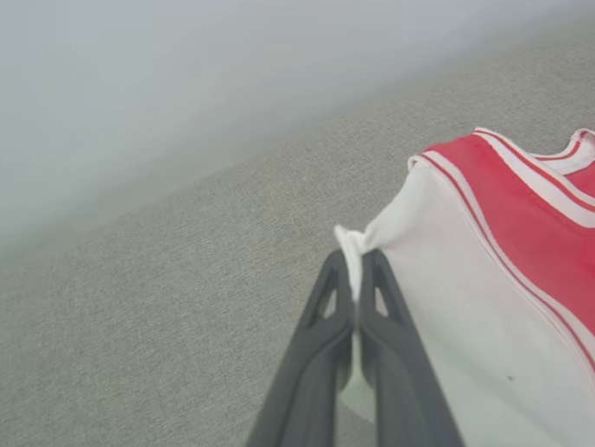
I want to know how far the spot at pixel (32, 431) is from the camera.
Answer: 29.3 cm from the camera.
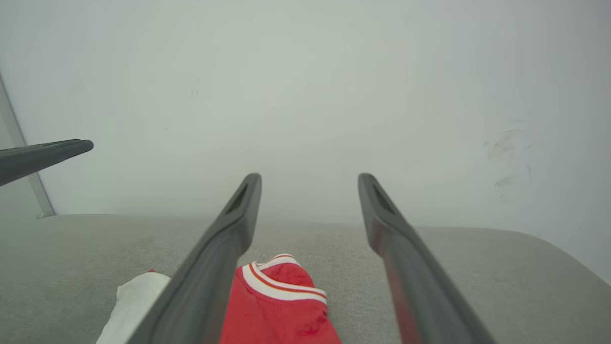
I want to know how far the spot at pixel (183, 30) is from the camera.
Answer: 56.7 cm from the camera.
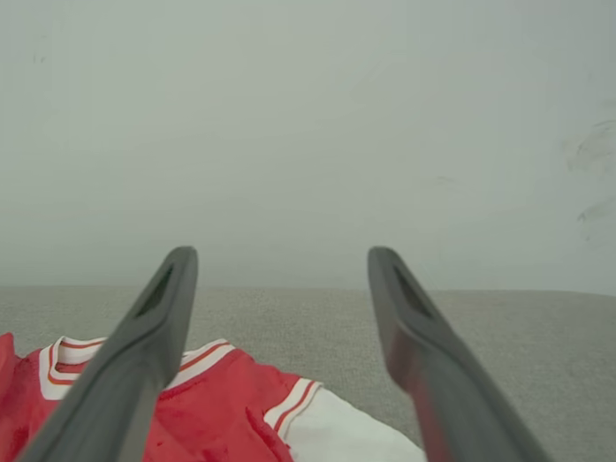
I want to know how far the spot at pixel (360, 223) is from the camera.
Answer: 62.4 cm from the camera.
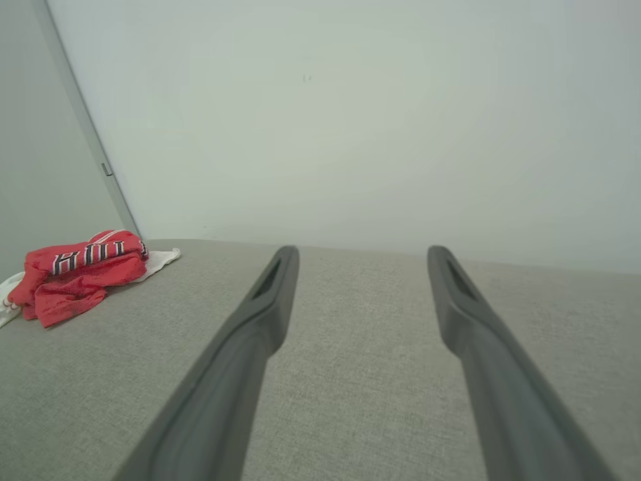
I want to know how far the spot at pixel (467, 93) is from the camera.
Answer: 48.4 cm from the camera.
